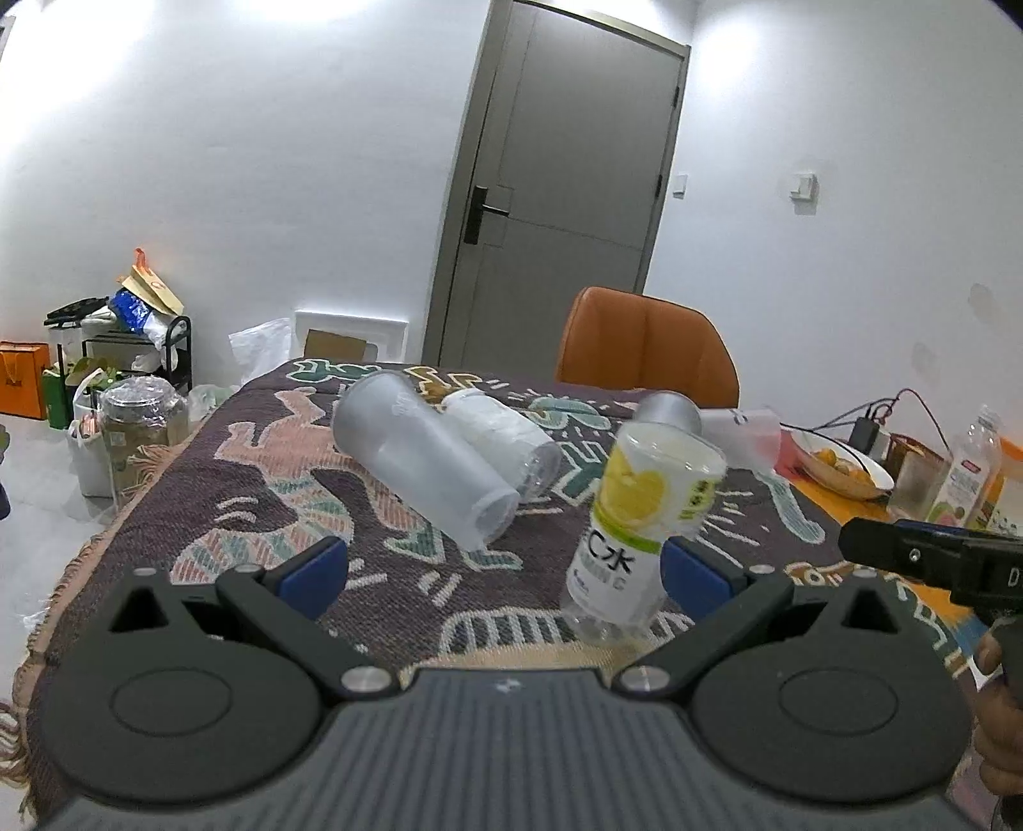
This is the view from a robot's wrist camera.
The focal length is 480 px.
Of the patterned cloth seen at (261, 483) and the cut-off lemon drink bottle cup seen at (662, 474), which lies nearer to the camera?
In the comparison between the patterned cloth seen at (261, 483) and the cut-off lemon drink bottle cup seen at (662, 474), the closer to the camera is the cut-off lemon drink bottle cup.

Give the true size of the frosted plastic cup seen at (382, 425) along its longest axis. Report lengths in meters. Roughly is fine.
A ruler laid along the frosted plastic cup seen at (382, 425) would read about 0.16 meters.

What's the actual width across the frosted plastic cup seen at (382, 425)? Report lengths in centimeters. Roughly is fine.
The breadth of the frosted plastic cup seen at (382, 425) is about 6 centimeters.

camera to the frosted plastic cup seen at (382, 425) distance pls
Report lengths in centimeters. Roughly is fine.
The frosted plastic cup seen at (382, 425) has a depth from the camera of 35 centimeters.

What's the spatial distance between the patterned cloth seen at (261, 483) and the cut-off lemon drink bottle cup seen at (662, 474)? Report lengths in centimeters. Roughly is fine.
Straight-line distance, the patterned cloth seen at (261, 483) to the cut-off lemon drink bottle cup seen at (662, 474): 29 centimeters.

